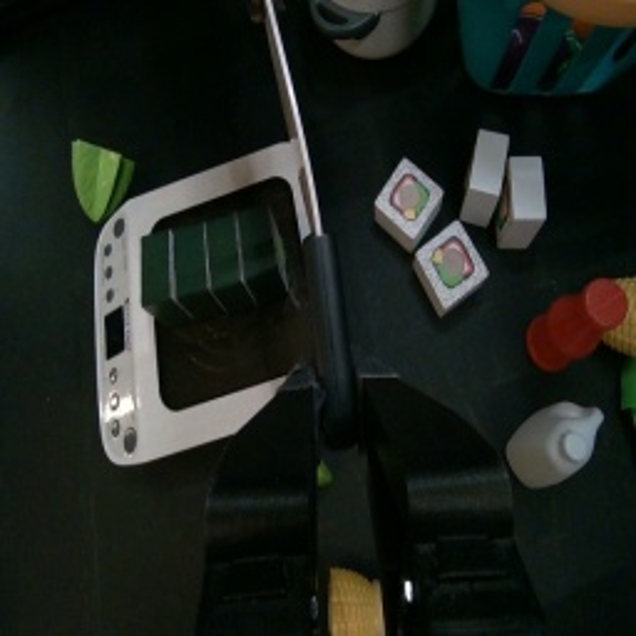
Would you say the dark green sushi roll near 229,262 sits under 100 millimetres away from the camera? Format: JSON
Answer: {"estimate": false}
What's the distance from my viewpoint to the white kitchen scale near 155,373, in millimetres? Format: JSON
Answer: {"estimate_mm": 275}
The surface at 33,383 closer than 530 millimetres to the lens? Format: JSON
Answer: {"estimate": true}
